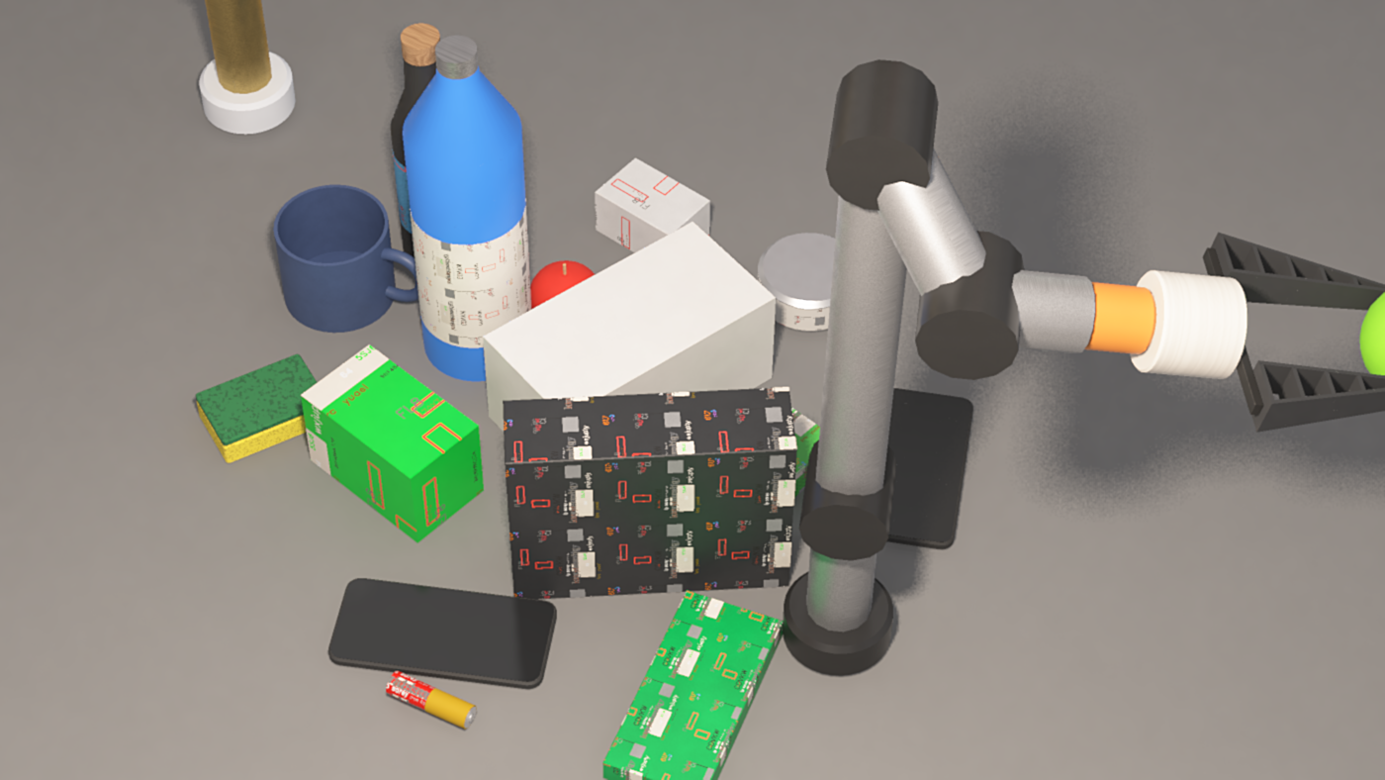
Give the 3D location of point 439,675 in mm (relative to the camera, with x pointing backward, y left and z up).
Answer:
(-1906, 183, -206)

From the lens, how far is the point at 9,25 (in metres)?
2.374

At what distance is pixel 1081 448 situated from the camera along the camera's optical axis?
2.059 metres

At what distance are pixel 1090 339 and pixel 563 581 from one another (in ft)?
1.716

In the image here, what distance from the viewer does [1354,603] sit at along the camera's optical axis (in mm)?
1963

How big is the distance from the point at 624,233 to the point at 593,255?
3.3 cm

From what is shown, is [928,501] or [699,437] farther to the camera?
[928,501]

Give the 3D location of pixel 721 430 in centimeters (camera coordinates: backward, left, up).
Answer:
(-185.8, -2.1, -2.8)

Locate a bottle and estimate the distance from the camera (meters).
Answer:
(466,210), 1.955 meters

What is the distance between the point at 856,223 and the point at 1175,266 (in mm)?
672

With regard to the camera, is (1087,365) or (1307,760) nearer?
(1307,760)

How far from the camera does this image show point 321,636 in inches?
76.12

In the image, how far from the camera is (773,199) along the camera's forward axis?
7.340 ft

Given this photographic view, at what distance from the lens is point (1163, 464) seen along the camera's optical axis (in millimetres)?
2049

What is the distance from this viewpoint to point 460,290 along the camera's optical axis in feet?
6.627

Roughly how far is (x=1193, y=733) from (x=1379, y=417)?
352 mm

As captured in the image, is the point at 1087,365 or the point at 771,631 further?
the point at 1087,365

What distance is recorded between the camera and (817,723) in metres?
1.888
